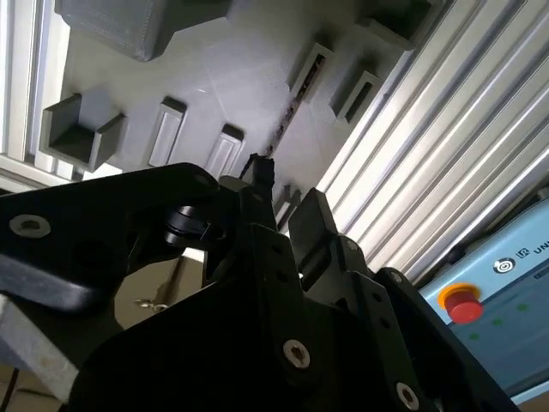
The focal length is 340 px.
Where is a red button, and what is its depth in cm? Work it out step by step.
Position in the image: (461, 305)
Edges: (456, 291), (471, 321)
Apparent size = sqrt((471 - 456)^2 + (321 - 291)^2) = 34 px
True size ≈ 2.9 cm
Distance from the camera = focal length * true size / apparent size = 340 * 2.9 / 34 = 29.0 cm
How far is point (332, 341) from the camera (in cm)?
7.8
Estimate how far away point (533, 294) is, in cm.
31.5
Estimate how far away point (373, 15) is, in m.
0.217
